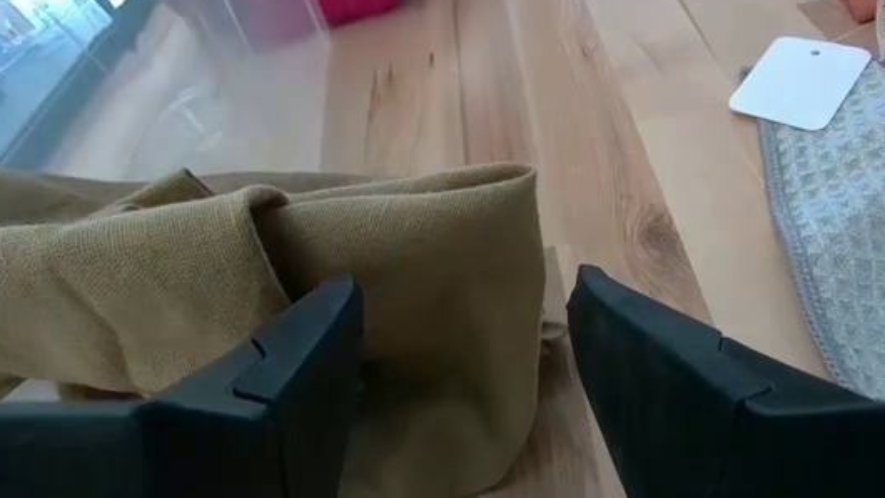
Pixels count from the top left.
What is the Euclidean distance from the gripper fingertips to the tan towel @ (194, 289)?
5.8 cm
